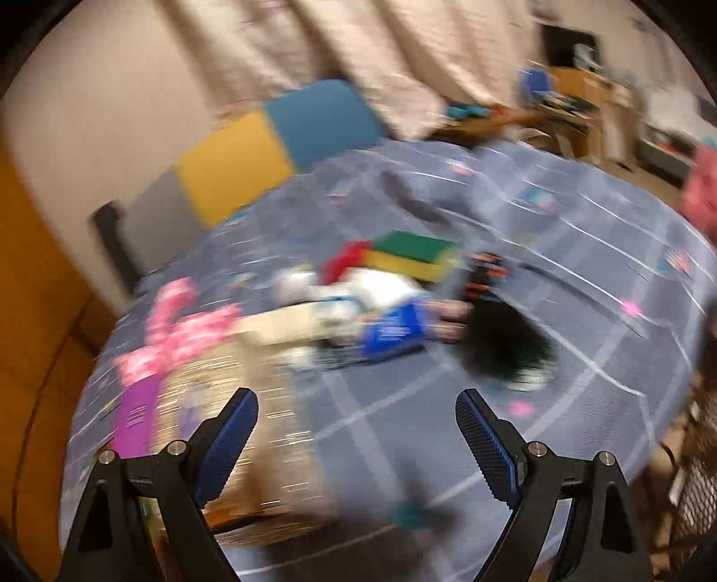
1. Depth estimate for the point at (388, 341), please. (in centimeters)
26.8
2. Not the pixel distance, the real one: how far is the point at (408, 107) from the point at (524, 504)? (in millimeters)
1178
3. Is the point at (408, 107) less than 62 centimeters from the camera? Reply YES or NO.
NO
